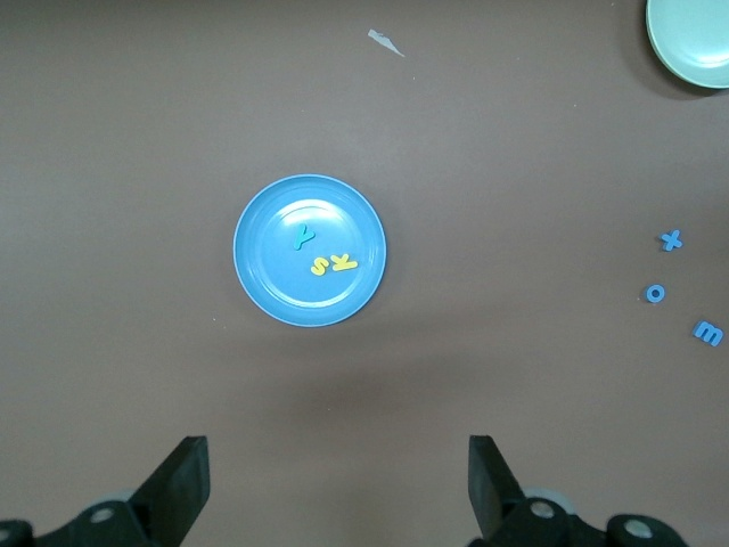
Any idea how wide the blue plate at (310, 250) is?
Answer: Best guess: 19.7 cm.
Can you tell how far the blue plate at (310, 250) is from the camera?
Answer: Looks like 58.6 cm.
